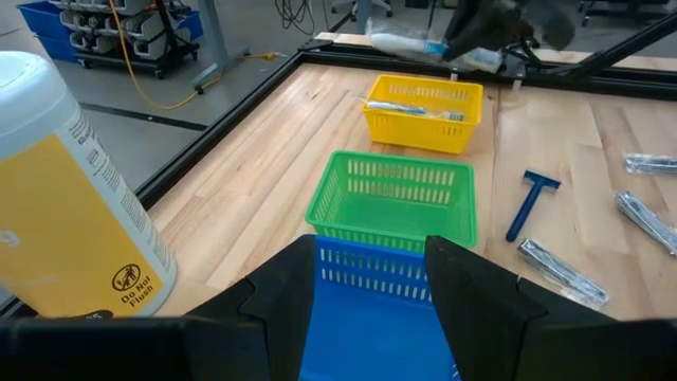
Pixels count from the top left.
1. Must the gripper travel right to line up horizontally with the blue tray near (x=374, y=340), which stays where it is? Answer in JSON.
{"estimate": true}
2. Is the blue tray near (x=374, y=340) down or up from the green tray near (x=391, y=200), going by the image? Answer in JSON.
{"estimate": "down"}
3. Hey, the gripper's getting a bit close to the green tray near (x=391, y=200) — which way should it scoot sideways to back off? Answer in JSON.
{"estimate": "left"}
